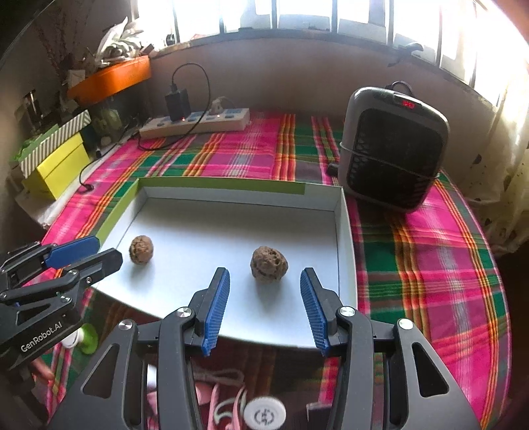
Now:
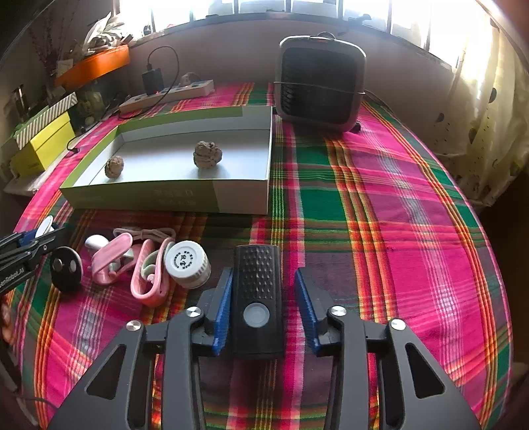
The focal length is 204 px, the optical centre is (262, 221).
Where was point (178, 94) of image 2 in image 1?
[210, 126]
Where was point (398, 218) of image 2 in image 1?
[447, 332]
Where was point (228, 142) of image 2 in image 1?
[286, 229]
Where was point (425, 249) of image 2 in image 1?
[460, 359]
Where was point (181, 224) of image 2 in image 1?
[245, 361]
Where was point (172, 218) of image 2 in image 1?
[234, 352]
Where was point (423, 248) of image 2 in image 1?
[458, 359]
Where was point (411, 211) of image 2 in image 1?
[458, 320]
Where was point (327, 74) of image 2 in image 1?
[409, 152]
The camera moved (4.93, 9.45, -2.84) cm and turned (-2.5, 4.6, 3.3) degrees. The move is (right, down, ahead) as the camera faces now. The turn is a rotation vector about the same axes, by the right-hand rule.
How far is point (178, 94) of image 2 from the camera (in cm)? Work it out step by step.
In image 1: (210, 126)
Lens distortion: too large to triangulate
Depth by eye ≈ 37.4 cm
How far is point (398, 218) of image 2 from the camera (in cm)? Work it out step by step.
In image 1: (447, 332)
Lens distortion: too large to triangulate
Depth by eye ≈ 15.8 cm
